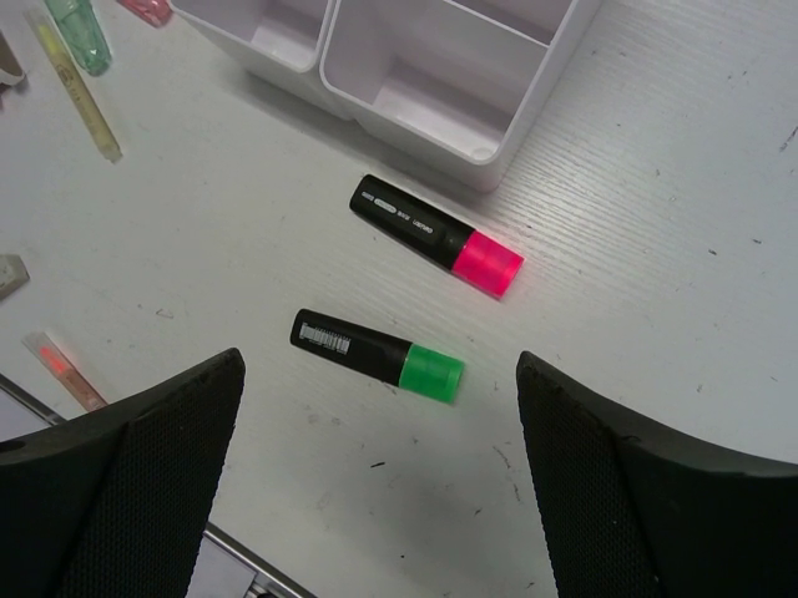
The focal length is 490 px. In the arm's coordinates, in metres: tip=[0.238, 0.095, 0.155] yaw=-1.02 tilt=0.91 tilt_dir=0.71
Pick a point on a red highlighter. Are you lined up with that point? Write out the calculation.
Red highlighter: at (438, 237)
Going straight down, the gripper lands at: (437, 336)
Offset right in the image ≈ 0.002 m
Offset up in the image ≈ 0.056 m
Image right, in the arm's axes = (cos(yaw), sin(yaw)) = (cos(-1.02), sin(-1.02)) = (0.523, -0.852)
Image up, in the arm's axes = (-sin(yaw), cos(yaw)) = (0.852, 0.523)
Move = offset right × image right + offset up × image up = 0.002 × (0.523, -0.852) + 0.056 × (0.852, 0.523) = (0.049, 0.028) m
Goal = tip + move = (0.238, 0.095) + (0.049, 0.028) = (0.287, 0.123) m
Distance to move = √(0.049² + 0.028²) = 0.056 m
Lined up (within 0.02 m)? 0.056 ≥ 0.02, so no
